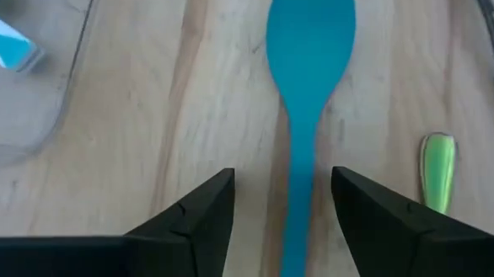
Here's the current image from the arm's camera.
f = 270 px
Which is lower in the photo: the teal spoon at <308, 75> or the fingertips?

the fingertips

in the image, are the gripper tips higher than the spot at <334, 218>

yes

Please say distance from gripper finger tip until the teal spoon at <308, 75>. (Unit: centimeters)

4.2 centimeters

